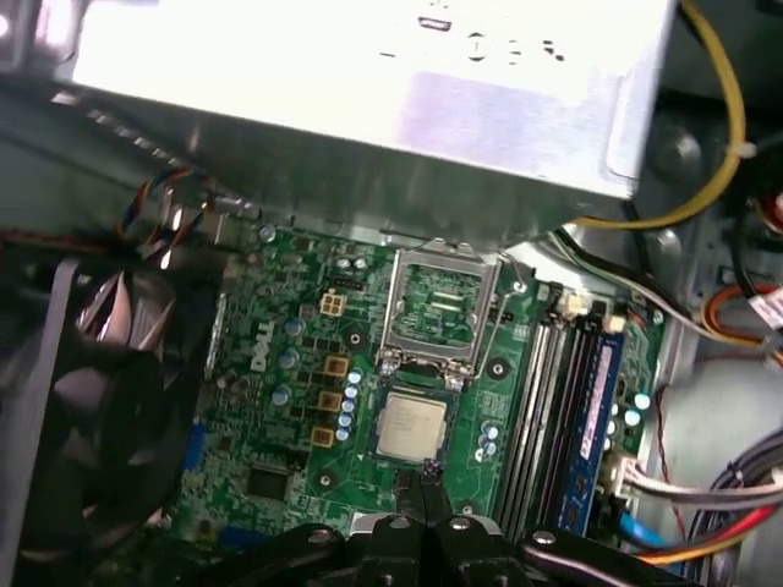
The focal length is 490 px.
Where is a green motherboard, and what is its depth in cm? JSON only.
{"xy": [288, 405], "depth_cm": 25.0}
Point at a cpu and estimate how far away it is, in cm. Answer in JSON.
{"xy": [410, 426], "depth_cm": 24.5}
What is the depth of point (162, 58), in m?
0.108
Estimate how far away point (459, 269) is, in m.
0.249
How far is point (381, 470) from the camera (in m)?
0.250
